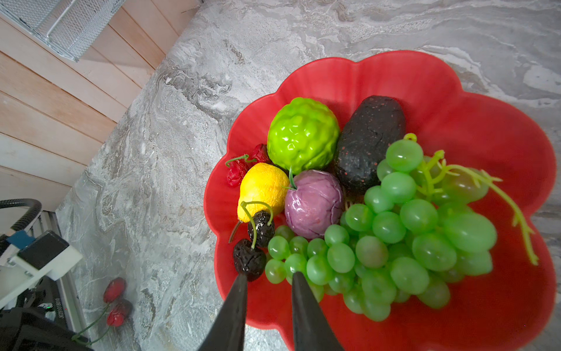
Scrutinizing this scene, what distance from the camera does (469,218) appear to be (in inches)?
3.78

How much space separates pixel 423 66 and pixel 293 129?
0.395 feet

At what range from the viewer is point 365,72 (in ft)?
0.634

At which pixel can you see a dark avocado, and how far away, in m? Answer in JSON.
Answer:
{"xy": [370, 137], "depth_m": 0.154}

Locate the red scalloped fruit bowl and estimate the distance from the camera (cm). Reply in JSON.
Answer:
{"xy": [486, 115], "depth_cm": 13.6}

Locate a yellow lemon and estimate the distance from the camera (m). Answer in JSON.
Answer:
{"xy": [263, 185], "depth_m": 0.186}

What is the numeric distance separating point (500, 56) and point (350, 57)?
0.465 ft

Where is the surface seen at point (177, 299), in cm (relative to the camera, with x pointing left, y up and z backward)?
(10.9, -14.5, -23.9)

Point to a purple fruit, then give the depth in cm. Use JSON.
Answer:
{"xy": [314, 203], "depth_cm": 15.6}

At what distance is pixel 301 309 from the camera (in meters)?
0.072

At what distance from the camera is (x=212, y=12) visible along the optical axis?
519 millimetres

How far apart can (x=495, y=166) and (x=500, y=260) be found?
0.190 ft

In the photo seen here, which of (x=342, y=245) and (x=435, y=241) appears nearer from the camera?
(x=435, y=241)

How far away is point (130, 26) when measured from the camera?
20.55 inches

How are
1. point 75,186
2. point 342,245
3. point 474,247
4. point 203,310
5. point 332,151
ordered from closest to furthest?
point 474,247 → point 342,245 → point 332,151 → point 203,310 → point 75,186

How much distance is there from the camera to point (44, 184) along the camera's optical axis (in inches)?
19.51

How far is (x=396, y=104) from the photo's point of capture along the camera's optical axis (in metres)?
0.167

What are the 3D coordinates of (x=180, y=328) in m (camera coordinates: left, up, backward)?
(0.098, -0.167, -0.224)

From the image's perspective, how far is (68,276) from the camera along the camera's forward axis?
349mm

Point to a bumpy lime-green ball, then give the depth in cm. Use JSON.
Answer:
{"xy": [303, 134], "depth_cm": 16.6}

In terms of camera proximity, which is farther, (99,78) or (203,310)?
(99,78)

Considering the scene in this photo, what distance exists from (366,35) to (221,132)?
245 mm
